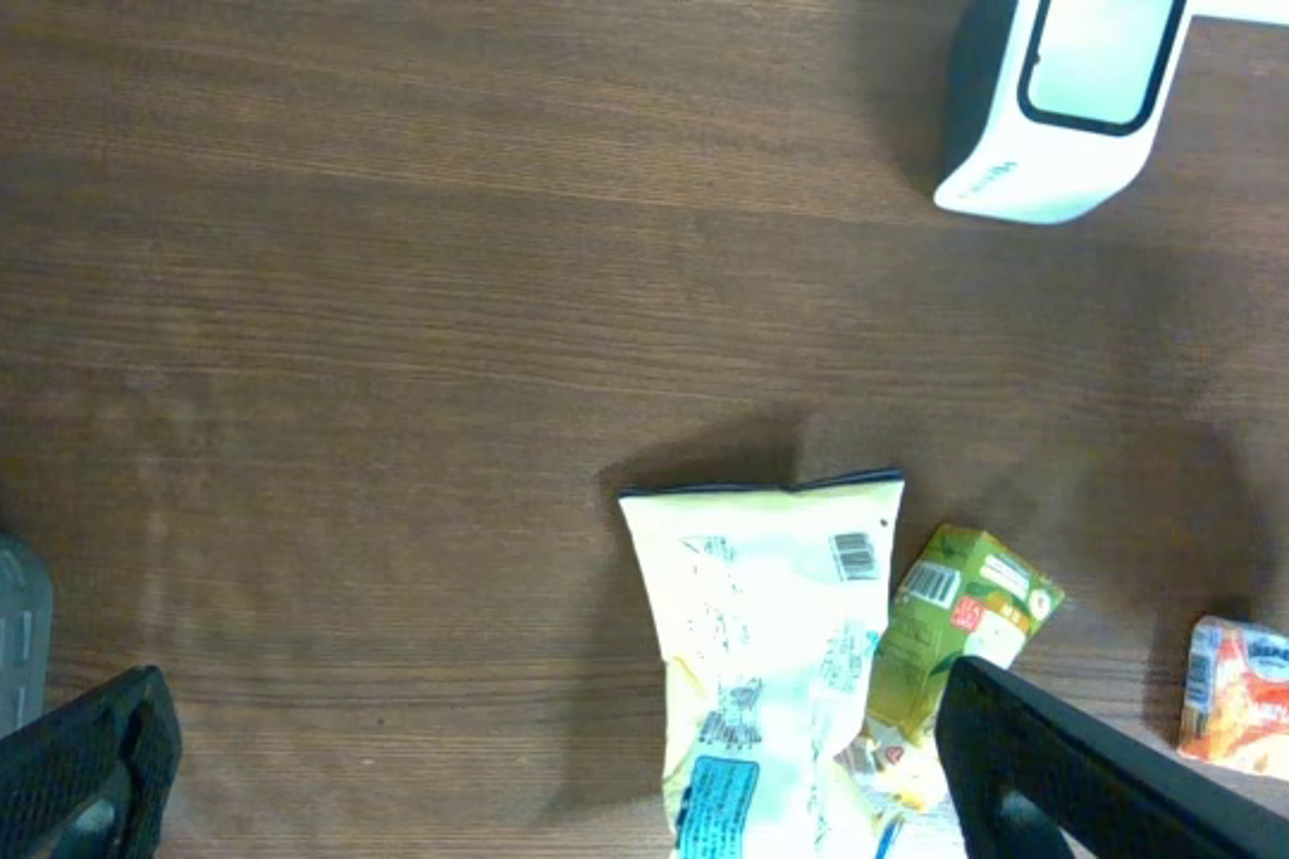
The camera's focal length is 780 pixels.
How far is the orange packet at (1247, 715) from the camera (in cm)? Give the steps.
True size ≈ 7.5 cm
Edge pixels: (1238, 768), (1264, 628)
Size in the image = √((1264 - 1238)² + (768 - 628)²) = 142 px
Distance = focal length × true size / size in the image = 780 × 7.5 / 142 = 41.2 cm
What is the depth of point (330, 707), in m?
0.380
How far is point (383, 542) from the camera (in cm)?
39.1
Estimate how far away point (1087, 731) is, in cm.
7.2
